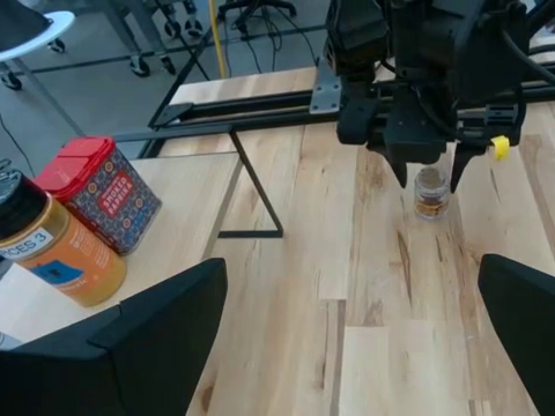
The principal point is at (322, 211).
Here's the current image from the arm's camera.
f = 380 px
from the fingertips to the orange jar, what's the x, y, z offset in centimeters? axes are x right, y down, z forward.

(-20.0, -1.8, 11.5)

